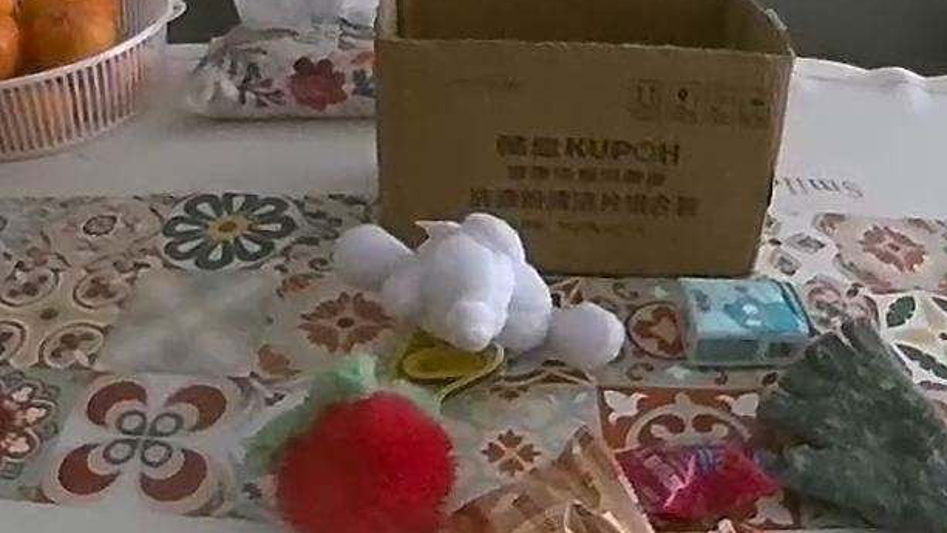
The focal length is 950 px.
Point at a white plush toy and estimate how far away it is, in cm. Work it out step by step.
Pixel: (467, 281)
Edges: (470, 350), (491, 214)
Size in pixels = sqrt((491 - 470)^2 + (350 - 214)^2) = 138 px
Physical size: about 6.9 cm
Depth = focal length * physical size / size in pixels = 950 * 6.9 / 138 = 47.5 cm
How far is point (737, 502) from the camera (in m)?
0.414
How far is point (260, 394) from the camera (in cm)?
49.6
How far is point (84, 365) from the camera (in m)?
0.517
